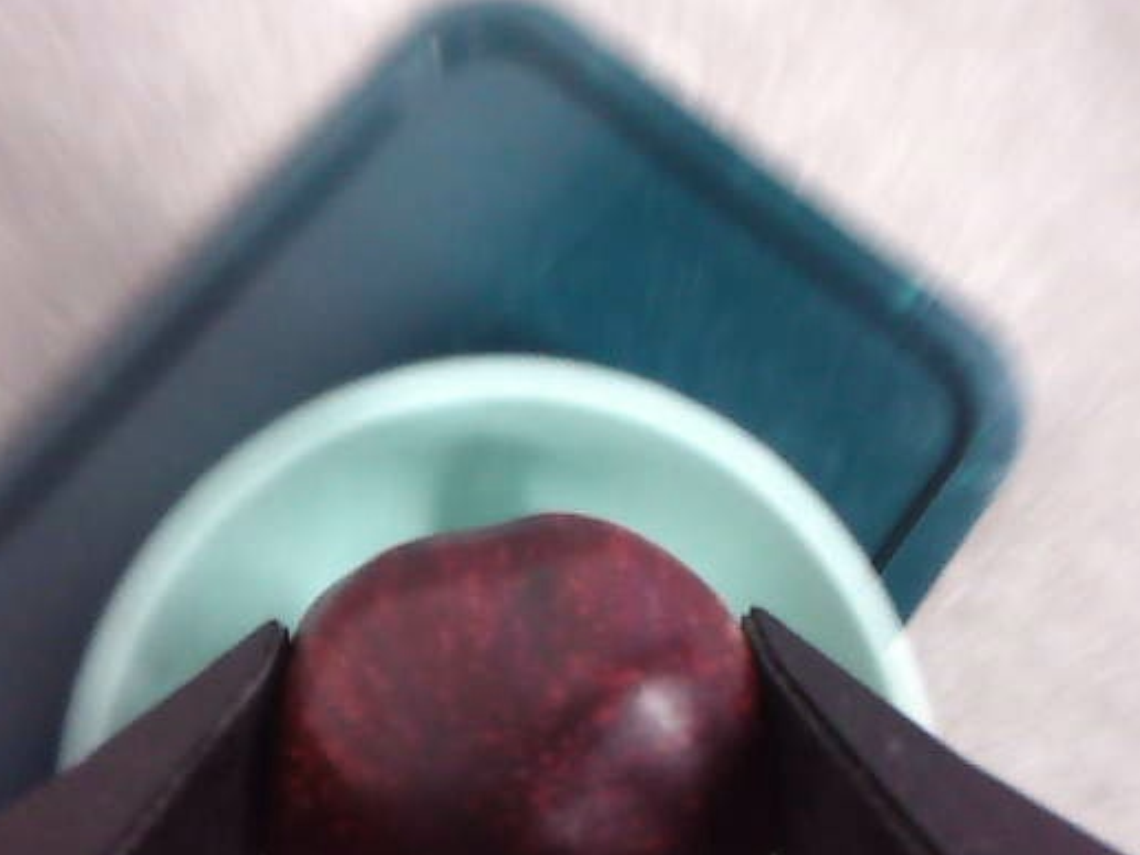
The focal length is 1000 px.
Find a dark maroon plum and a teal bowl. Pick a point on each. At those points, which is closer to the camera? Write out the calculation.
Dark maroon plum: at (520, 710), depth: about 8.9 cm
Teal bowl: at (447, 445), depth: about 16.8 cm
Comparison: 8.9 < 16.8
Answer: dark maroon plum
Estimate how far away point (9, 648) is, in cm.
19.7
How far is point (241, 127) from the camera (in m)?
0.23
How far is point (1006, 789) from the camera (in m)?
0.08
